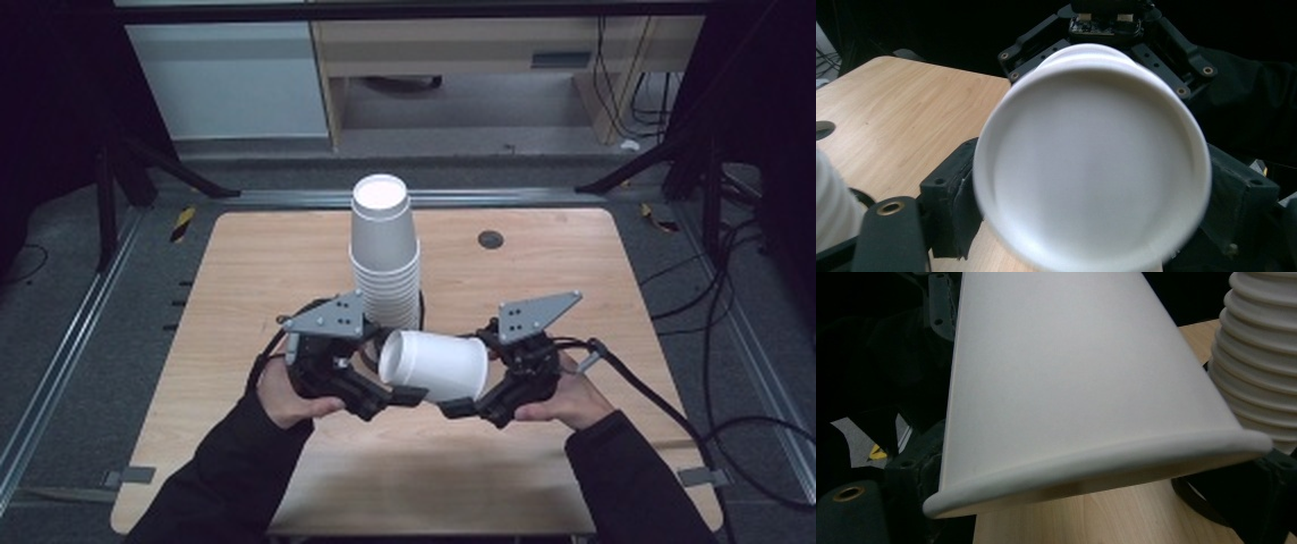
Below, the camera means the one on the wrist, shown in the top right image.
Q1. what depth is the cup at pixel 1091,158 at
Reply in plain English.
A1. The cup at pixel 1091,158 has a depth from the camera of 76 mm.

Q2. Work out how far the point at 1135,132 is from the camera's viewpoint. Reply in plain English.
A2. Measured from the camera, the point at 1135,132 is 74 mm away.

Q3. How far is the cup at pixel 1091,158 away from the point at 1135,132? Reply in plain English.
A3. A string stretched from the cup at pixel 1091,158 to the point at 1135,132 would measure 15 mm.

Q4. Give me the depth of the point at 1066,14. Reply in plain English.
A4. In camera coordinates, the point at 1066,14 has a depth of 184 mm.

Q5. Need depth of the point at 1064,165 from the camera. Reply in plain English.
A5. The photo places the point at 1064,165 at a depth of 77 mm.

Q6. Work out which of the point at 856,173 and the point at 964,208 is closer to the camera. Reply in plain English.
A6. The nearer to the camera, of the point at 856,173 and the point at 964,208, is the point at 964,208.

